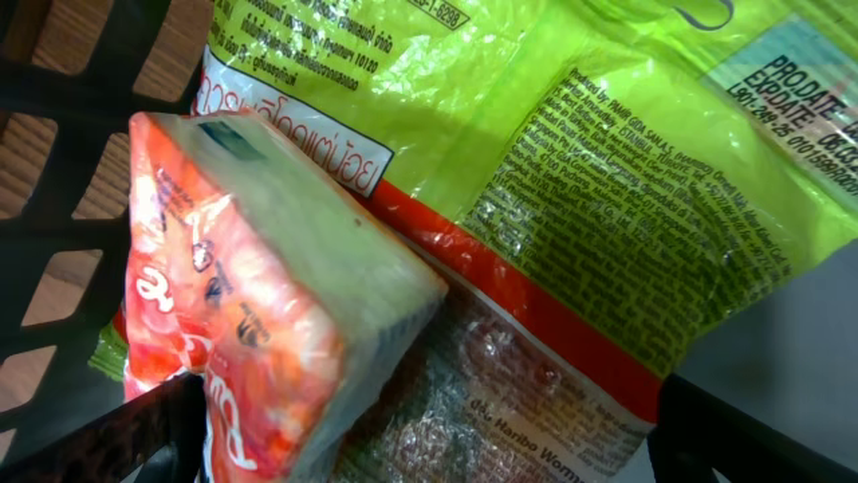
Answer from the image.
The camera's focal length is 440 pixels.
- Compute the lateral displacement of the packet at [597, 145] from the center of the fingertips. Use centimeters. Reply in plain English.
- 3 cm to the right or so.
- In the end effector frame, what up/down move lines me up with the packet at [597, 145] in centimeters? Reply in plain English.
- Move 5 cm up.
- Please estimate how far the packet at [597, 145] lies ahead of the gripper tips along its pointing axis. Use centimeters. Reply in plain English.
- 1 cm along the approach axis.
